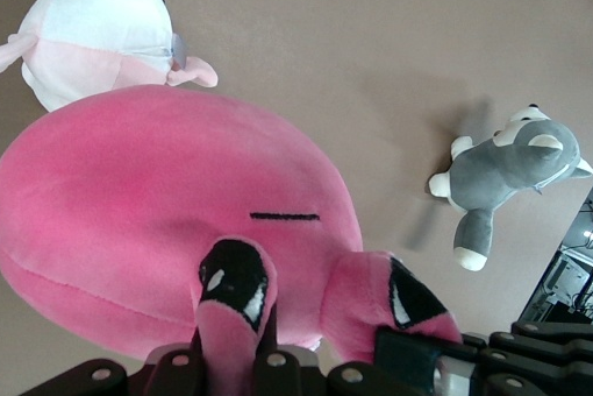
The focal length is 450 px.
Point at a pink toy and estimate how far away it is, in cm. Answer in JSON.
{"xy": [159, 212], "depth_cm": 17.4}
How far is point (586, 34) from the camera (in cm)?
83.2
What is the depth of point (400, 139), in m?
0.680
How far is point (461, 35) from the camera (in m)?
0.673
